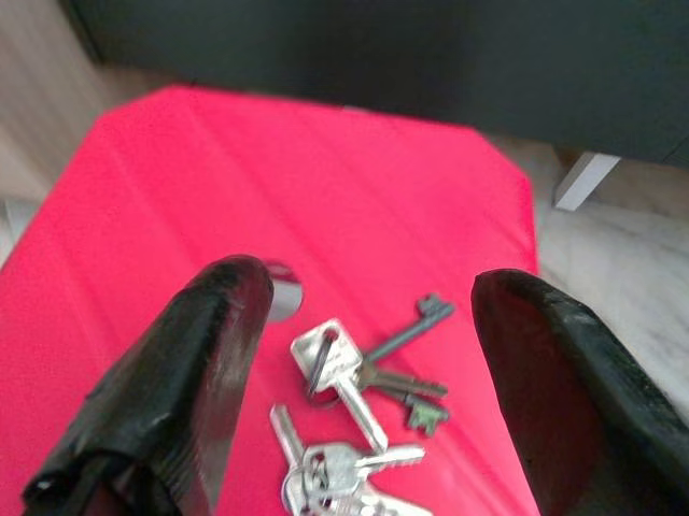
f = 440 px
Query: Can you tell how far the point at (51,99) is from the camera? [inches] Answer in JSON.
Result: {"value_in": 23.5}
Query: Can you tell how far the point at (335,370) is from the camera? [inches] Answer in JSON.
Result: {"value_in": 6.9}
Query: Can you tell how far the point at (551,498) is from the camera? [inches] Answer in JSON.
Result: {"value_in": 2.7}
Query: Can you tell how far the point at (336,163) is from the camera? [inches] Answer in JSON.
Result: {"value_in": 9.7}
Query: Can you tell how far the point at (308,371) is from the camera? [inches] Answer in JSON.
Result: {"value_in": 6.9}
